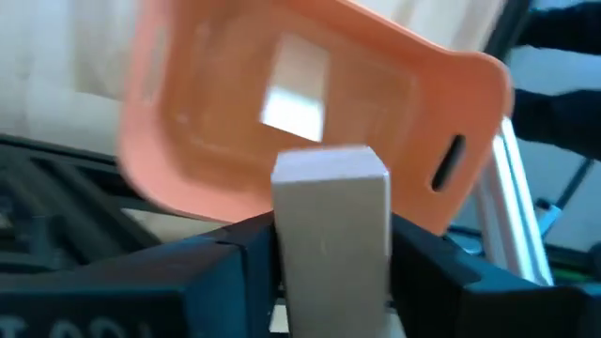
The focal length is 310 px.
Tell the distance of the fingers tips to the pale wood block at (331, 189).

3.6cm.

